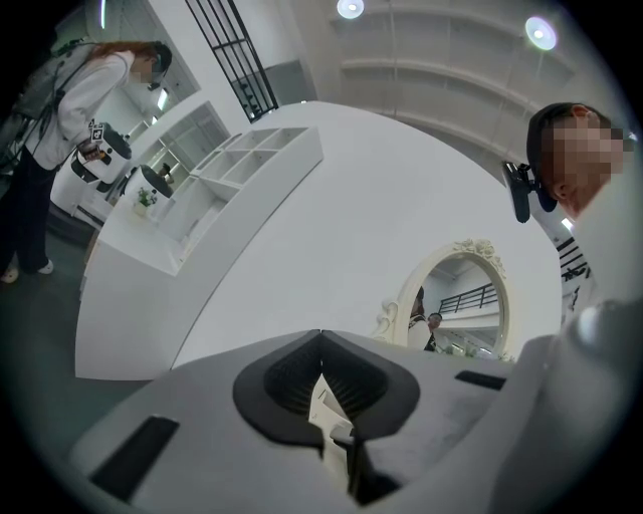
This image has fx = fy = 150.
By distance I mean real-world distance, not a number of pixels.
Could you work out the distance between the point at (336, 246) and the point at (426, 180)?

69.6 centimetres

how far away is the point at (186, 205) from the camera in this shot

91.9 centimetres

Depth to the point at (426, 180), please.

74.1 centimetres

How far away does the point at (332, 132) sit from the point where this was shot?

119.6 centimetres

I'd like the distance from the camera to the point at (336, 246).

68.0 centimetres

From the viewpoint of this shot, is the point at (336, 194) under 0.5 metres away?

No

